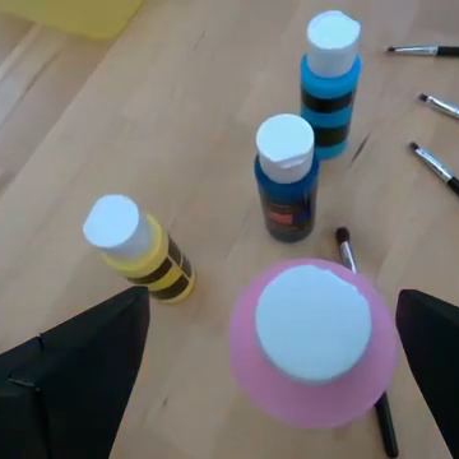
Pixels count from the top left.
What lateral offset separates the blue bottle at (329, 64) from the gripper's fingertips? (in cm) 4.0 centimeters to the right to line up with the blue bottle at (329, 64).
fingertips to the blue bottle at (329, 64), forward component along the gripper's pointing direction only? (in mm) That'd be 137 millimeters.
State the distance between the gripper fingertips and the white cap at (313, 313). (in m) My estimate: 0.015 meters.
